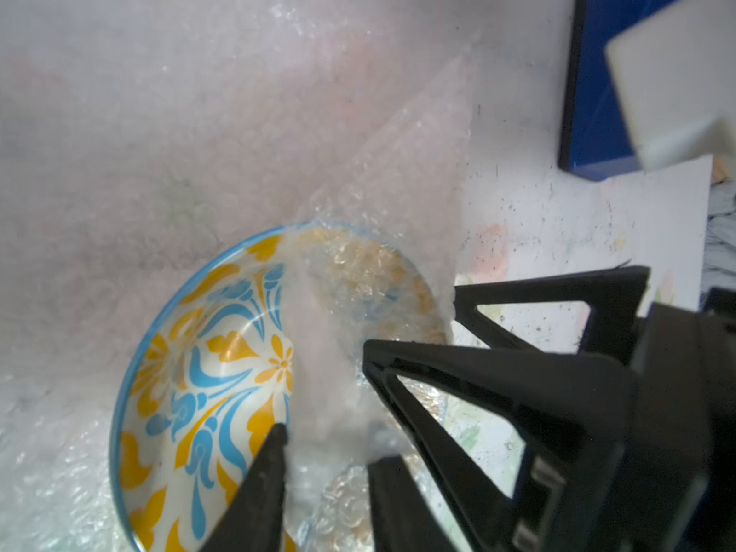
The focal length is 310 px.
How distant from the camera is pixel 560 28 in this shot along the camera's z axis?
0.804 ft

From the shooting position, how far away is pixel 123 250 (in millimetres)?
107

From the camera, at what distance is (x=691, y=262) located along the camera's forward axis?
461 mm

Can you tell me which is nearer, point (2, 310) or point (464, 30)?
point (2, 310)

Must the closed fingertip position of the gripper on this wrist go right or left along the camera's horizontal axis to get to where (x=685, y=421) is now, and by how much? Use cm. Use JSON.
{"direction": "right", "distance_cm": 6.9}

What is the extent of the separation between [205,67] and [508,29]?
0.196 metres

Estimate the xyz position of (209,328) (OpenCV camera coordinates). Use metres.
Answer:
(-0.062, 0.019, 0.114)

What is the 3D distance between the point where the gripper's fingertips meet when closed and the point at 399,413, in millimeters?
35

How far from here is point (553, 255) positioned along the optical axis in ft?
0.879

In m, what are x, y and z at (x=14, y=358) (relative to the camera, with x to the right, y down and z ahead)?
(-0.122, 0.027, 0.093)

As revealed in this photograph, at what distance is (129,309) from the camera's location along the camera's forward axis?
0.110 meters

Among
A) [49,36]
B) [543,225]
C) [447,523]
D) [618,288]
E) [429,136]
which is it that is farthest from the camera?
[543,225]

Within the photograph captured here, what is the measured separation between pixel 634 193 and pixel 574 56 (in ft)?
0.536

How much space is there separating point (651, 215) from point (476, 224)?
11.39 inches

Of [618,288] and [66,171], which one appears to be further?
[618,288]

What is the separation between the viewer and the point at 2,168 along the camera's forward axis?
0.283 feet

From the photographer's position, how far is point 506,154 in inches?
8.74

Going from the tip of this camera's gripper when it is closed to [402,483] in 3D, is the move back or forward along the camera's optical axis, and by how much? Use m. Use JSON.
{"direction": "back", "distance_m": 0.021}

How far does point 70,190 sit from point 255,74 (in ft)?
0.269

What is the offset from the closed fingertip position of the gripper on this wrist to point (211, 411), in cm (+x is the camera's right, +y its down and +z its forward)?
(-5.2, 0.3, 2.3)

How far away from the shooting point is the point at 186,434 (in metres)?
0.112

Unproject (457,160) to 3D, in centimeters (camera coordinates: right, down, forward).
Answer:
(5.3, -6.7, 19.5)

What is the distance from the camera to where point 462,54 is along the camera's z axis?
186 millimetres

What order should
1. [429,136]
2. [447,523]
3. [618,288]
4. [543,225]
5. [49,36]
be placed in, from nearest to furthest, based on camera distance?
[49,36]
[618,288]
[429,136]
[447,523]
[543,225]

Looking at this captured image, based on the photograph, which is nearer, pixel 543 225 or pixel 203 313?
pixel 203 313

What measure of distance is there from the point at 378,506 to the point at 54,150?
0.467ft

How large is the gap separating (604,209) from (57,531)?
421 millimetres
